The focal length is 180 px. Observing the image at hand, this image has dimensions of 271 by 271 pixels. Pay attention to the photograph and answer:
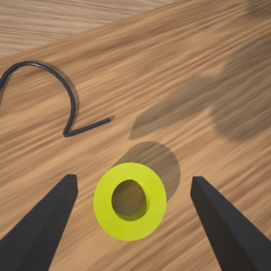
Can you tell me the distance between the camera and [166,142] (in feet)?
0.587

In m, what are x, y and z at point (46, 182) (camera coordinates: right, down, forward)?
(-0.076, 0.040, 0.149)

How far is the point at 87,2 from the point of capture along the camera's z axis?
19.9 centimetres

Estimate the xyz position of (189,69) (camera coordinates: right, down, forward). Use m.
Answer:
(0.061, -0.076, 0.205)

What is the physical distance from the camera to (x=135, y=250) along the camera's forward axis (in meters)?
0.151

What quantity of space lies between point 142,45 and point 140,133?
103 mm

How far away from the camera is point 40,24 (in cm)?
18.1

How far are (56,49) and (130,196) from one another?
6.43 inches

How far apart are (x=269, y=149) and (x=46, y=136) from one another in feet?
0.771

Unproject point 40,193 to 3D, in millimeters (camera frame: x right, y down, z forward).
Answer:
(-80, 49, 146)

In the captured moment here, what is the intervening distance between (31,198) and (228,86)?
9.24 inches

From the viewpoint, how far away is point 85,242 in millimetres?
145

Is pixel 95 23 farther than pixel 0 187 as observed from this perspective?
Yes

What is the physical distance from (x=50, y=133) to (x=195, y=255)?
0.561 ft

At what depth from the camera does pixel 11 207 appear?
13.9 cm

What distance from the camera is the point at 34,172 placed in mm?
148

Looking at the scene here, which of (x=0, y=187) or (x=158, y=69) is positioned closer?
(x=0, y=187)

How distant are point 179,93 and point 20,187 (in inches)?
6.96

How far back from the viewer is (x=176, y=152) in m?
0.179

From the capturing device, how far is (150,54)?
19.9 cm
